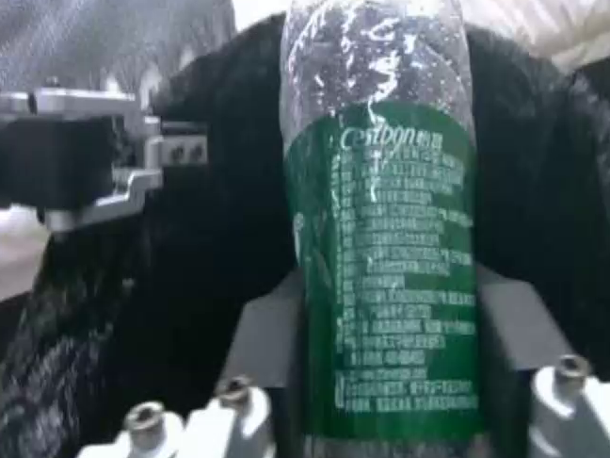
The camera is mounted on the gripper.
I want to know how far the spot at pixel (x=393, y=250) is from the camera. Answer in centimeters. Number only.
9.7

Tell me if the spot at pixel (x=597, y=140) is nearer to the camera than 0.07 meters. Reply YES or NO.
NO

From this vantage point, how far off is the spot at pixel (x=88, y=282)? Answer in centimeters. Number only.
20.7

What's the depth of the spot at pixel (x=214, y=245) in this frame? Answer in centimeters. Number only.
25.3

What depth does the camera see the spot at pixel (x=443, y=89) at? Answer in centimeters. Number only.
10.8

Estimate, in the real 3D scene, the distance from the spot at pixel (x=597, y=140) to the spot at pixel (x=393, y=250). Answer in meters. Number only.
0.132

